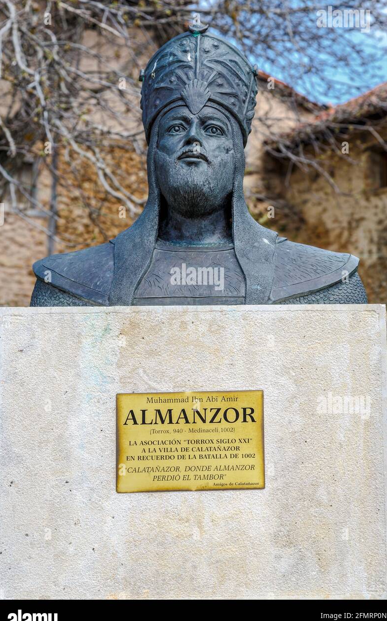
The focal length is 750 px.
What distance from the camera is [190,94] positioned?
2.83 metres

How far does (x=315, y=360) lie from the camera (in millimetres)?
2465

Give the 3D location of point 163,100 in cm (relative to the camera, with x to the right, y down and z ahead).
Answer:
(-11, -81, 288)

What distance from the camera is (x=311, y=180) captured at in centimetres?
1221

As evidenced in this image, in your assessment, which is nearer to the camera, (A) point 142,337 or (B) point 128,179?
(A) point 142,337

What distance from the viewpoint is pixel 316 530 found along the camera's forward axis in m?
2.43

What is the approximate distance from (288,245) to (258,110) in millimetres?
8910

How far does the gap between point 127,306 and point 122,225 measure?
27.6 ft

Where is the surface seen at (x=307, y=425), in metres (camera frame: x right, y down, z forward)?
(0.37, 0.37, 2.45)

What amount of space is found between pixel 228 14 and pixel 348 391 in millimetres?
5920

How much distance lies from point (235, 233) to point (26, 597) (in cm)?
148

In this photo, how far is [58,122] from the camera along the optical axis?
654 cm

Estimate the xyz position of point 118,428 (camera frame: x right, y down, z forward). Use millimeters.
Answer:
(-242, 383, 2450)

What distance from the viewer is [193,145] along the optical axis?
280 centimetres

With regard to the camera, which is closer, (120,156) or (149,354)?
(149,354)

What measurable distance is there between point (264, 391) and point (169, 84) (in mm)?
1234

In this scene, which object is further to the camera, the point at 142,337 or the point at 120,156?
the point at 120,156

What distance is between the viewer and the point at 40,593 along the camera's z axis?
7.96ft

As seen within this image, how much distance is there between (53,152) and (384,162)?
5.56m

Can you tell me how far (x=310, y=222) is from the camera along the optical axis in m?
12.3

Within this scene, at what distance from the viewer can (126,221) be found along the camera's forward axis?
34.9 feet
